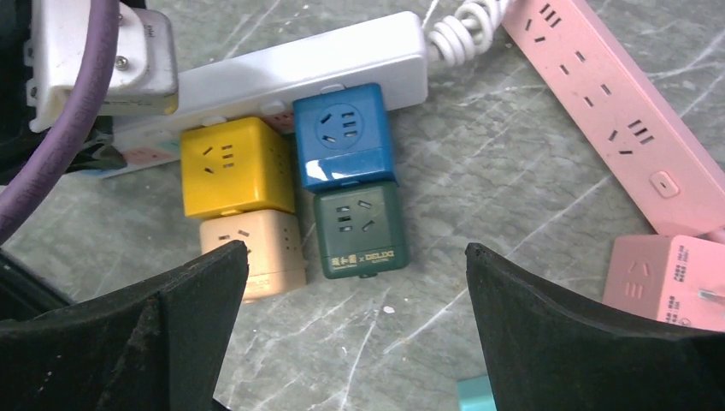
Does the camera see point <44, 130> at a greater distance than point <365, 191>? Answer yes or no.
no
how far point <365, 191> from point <321, 307>
No need to be exact.
approx. 4 inches
Estimate how far from the lens point <153, 382> is. No need to be exact.
approx. 3 inches
How distant is point <297, 304> from point <153, 382>? No need to be exact.
approx. 8 inches
Find the distance between point <617, 54> and the camera. No need to be exact.
approx. 9 inches
Estimate how far point <617, 54> lies from point <44, 130> in the physical scene. No need to be exact.
approx. 12 inches
Checking: how far is point <321, 307> from my camera right now? No need to be exact.
approx. 12 inches
